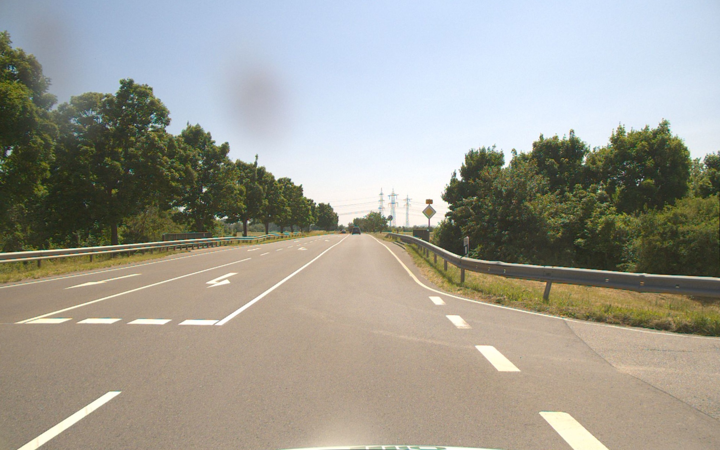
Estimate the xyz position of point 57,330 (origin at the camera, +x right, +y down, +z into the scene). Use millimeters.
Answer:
(-4506, 1529, 8863)

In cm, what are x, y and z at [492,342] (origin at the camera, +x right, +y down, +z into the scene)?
(176, 160, 839)

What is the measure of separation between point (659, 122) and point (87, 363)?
41.6m

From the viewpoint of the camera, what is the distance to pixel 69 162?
34500 mm

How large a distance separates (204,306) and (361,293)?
13.1 feet

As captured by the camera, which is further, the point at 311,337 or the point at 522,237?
the point at 522,237

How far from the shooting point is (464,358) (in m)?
7.23

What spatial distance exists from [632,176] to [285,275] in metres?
28.7

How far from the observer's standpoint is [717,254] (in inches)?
1080

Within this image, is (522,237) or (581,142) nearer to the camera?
(522,237)

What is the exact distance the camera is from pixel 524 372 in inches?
260

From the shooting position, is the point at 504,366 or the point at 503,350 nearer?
the point at 504,366

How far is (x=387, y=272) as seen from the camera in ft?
69.2

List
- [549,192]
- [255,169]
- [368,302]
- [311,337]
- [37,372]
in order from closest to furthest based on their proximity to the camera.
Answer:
[37,372]
[311,337]
[368,302]
[549,192]
[255,169]

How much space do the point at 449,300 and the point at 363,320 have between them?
3277 millimetres

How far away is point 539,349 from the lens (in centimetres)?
788

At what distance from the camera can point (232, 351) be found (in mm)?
7518

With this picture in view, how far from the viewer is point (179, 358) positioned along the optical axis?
7164 millimetres

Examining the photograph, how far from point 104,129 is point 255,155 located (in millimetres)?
36254

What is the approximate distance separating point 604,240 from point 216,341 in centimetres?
2924

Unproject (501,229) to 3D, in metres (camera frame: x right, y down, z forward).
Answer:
(8.25, 0.48, 36.91)

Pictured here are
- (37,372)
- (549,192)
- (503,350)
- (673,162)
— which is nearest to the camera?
(37,372)

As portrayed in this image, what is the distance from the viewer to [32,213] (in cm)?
3263
